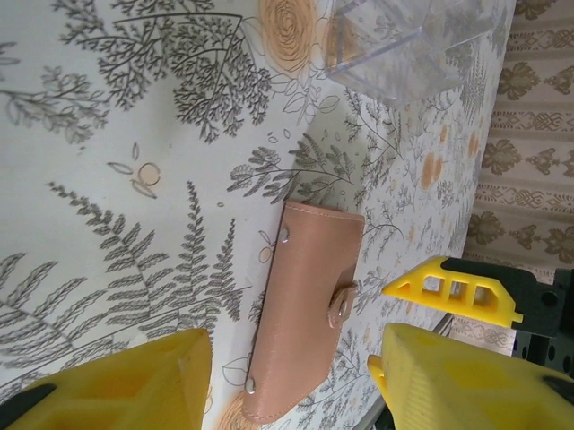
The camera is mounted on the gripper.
(1) Give the range difference of the spot at (x=382, y=103) relative to the spot at (x=483, y=313). I need it in centimeters.
Solution: roughly 7.6 cm
(2) I want to know how far the spot at (x=212, y=403) is from the camera. I need it in centimeters.
Solution: roughly 15.9 cm
(3) The spot at (x=60, y=295) or the spot at (x=544, y=118): which one is nearer the camera?
Solution: the spot at (x=60, y=295)
